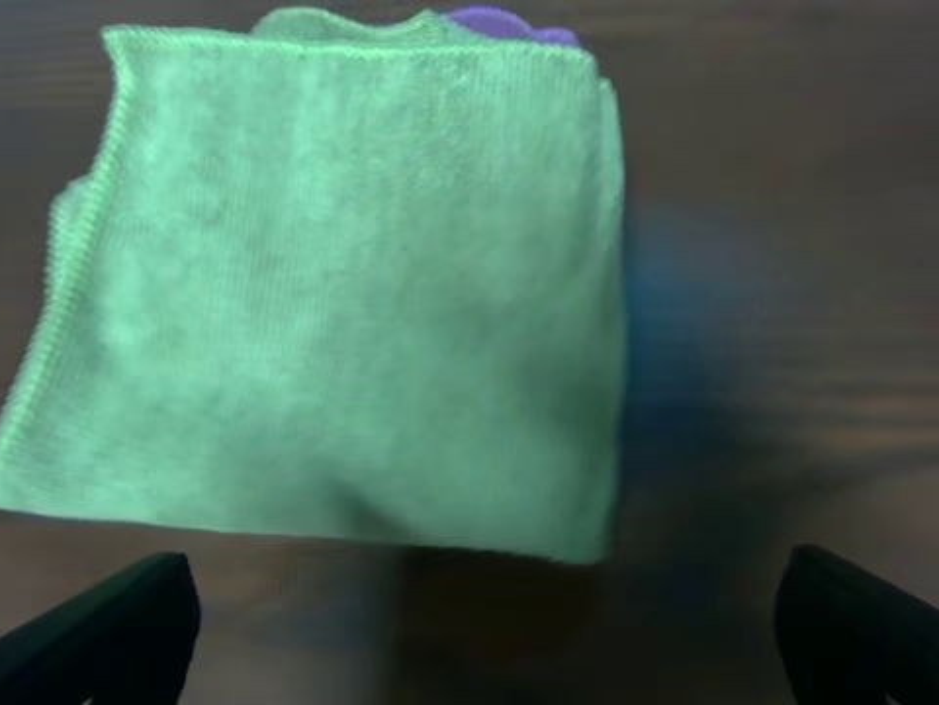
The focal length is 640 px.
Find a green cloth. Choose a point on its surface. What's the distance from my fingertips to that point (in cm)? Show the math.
Where the fingertips would meet: pixel (468, 579), depth ≈ 9.5 cm
Green cloth: pixel (323, 363), depth ≈ 15.6 cm
Ahead = object depth − fingertip depth = 15.6 − 9.5 = 6.1 cm
Right of the fingertips ≈ -3.6 cm
Down from the fingertips ≈ -3.2 cm
Distance = √(ahead² + right² + down²) = √(6.1² + (-3.6)² + (-3.2)²) = 7.8 cm
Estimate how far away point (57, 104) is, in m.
0.30
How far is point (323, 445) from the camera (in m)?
0.15
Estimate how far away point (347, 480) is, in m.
0.15
